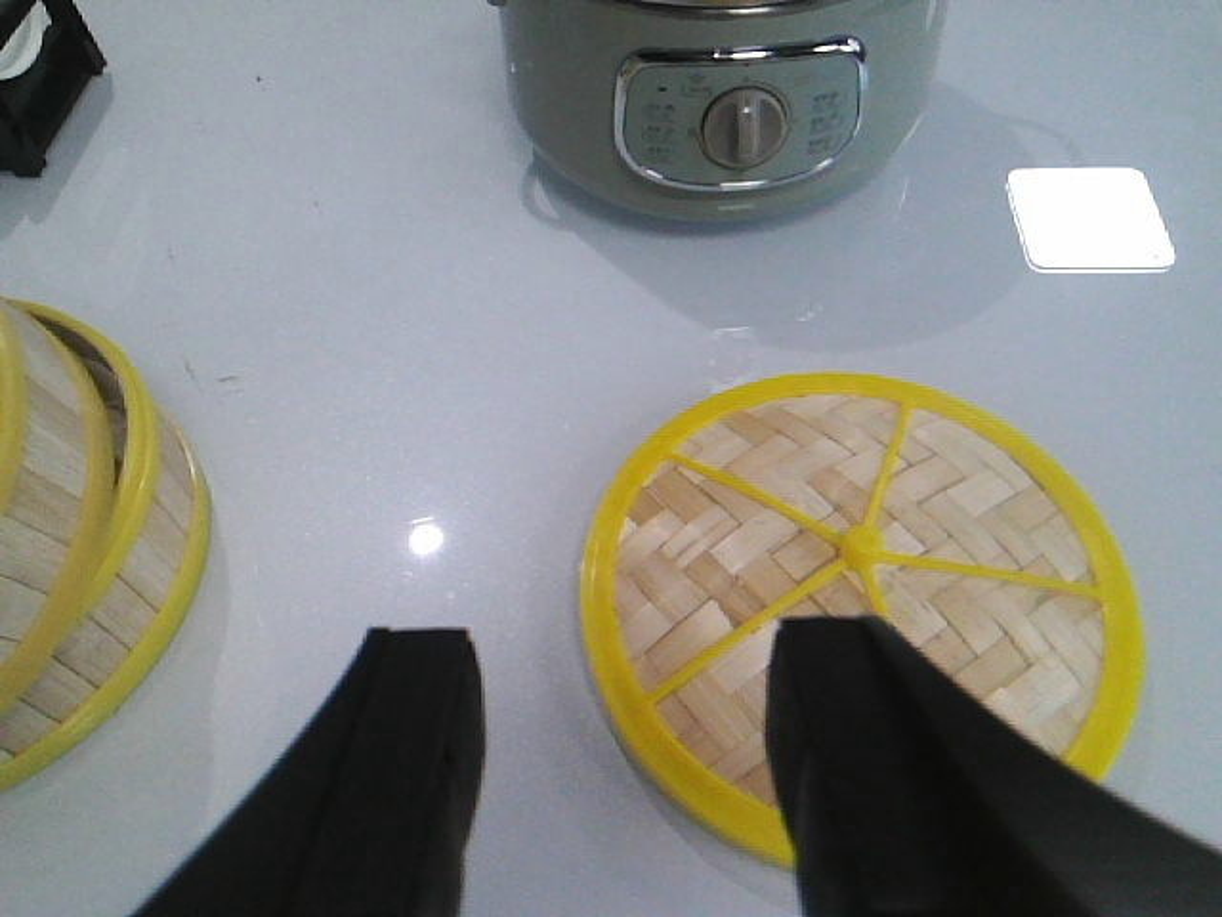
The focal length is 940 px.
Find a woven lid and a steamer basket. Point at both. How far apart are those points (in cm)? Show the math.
Woven lid: pixel (799, 495), depth: about 39.0 cm
Steamer basket: pixel (149, 564), depth: about 38.0 cm
Gap in the image plane: about 26.5 cm
Depth gap = 39.0 - 38.0 = 1.0 cm
Straight-line distance = sqrt(gap in the image plane^2 + depth gap^2) = sqrt(26.5^2 + 1.0^2) = 26.5 cm
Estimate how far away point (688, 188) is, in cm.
47.7
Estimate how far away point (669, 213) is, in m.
0.504
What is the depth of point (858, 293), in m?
0.502
